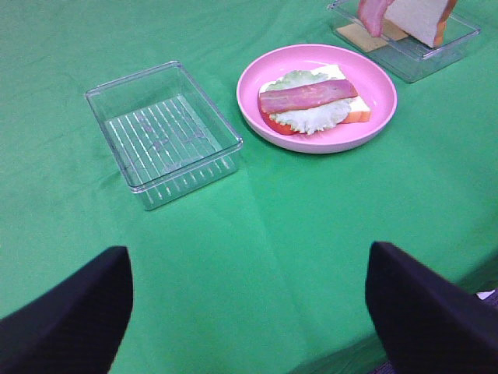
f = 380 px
how much do we shift the wrist sideways to center the fingers on the bacon strip seen at (x=319, y=93)
Report lengths in cm. Leave out the unit. Use signs: + is right. -> +10.0
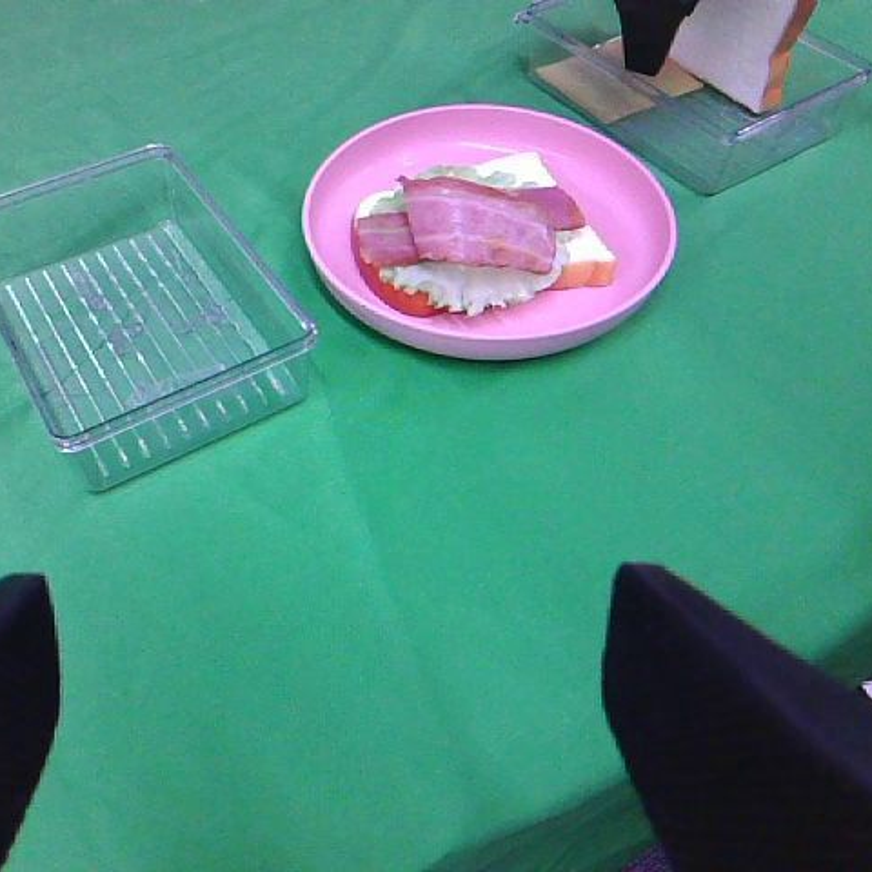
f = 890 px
how much do we shift the wrist sideways to center the fingers on the bacon strip seen at (x=465, y=222)
Report lengths in cm. Leave out the unit. Use signs: + is right. -> +7.8
